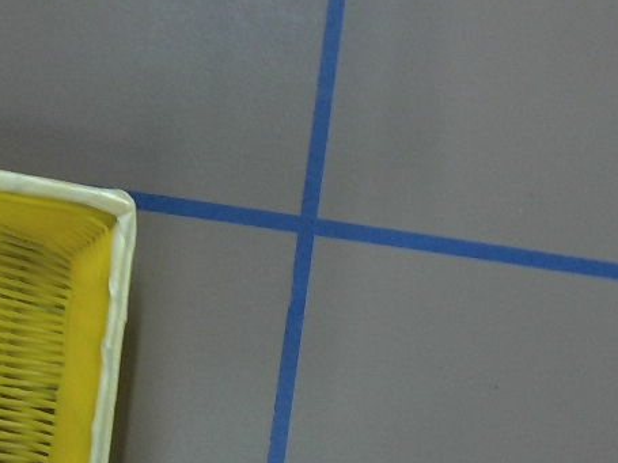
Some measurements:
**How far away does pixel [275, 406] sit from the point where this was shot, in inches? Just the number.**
14.2

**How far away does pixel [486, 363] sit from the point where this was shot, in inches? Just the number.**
14.9

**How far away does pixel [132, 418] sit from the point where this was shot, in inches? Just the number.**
13.7

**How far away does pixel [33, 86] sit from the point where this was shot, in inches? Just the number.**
13.9

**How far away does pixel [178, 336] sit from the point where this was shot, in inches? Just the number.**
13.9

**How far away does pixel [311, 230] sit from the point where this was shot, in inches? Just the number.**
14.5

